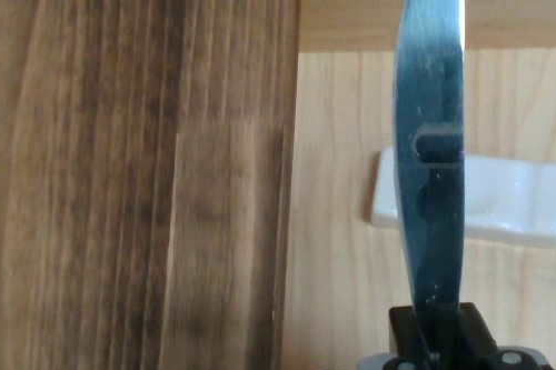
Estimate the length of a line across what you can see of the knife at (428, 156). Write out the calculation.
Physical size ≈ 1.7 cm
Edge pixels: (395, 156), (464, 156)
Apparent size = 464 - 395 = 69 px
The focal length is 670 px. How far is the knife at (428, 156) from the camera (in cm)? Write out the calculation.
Distance from the camera = focal length × physical size / apparent size = 670 × 1.7 / 69 = 16.5 cm
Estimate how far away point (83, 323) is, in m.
0.299
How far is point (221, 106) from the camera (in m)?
0.300
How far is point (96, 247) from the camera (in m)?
0.304
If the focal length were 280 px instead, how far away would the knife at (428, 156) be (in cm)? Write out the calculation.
Distance from the camera = focal length × physical size / apparent size = 280 × 1.7 / 69 = 6.9 cm
